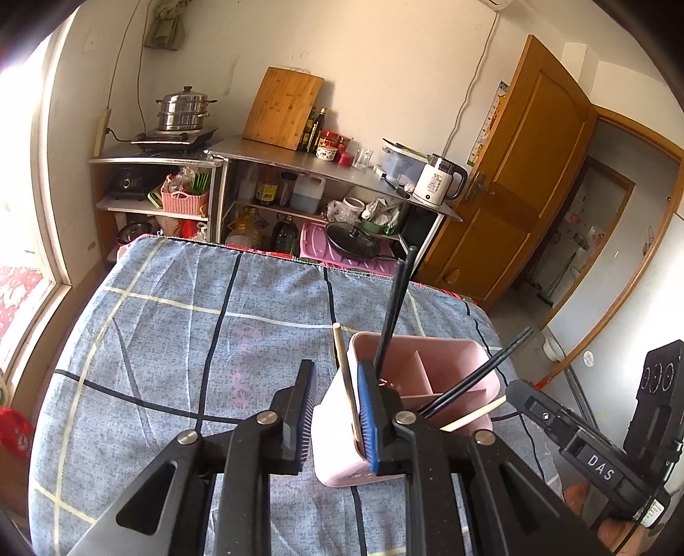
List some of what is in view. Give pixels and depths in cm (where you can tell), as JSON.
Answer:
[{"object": "pale wooden chopstick", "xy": [345, 377]}, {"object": "pink plastic divided holder", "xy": [466, 355], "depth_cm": 24.6}]

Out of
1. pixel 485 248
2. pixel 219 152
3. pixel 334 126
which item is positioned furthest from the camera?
pixel 485 248

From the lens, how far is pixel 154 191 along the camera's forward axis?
3.029 feet

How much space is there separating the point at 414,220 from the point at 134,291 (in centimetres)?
144.8

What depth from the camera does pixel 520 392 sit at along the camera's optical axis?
0.478ft

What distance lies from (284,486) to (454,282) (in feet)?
5.36

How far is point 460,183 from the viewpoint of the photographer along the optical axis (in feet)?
3.44

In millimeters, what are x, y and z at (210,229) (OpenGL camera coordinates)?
(-586, 321, -1073)

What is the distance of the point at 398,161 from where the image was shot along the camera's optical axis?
1178mm

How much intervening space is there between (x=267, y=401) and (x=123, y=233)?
1429 mm

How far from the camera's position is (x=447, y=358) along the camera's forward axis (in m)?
0.24

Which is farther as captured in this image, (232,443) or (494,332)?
(494,332)

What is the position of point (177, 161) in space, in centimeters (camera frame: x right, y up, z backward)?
(-64.4, 55.0, -79.8)

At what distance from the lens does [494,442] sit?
0.06 m

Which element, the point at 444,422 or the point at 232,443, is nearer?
the point at 232,443

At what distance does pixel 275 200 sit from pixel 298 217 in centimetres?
17.0

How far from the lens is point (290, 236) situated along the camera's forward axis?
148.0 centimetres

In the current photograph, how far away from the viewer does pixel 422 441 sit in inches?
2.55
